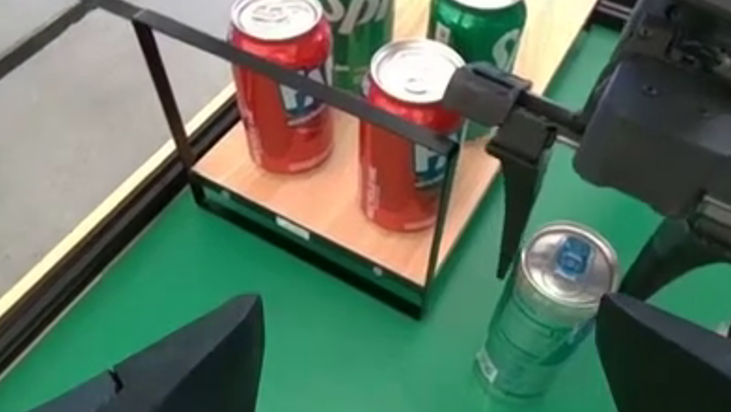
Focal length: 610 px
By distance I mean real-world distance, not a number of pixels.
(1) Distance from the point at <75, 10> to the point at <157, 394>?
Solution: 239.7 cm
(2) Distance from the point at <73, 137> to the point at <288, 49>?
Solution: 157.7 cm
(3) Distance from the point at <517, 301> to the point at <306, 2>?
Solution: 22.4 cm
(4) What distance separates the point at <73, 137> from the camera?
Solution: 173.1 cm
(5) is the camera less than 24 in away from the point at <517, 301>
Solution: Yes
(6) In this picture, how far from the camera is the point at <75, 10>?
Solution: 213.3 cm
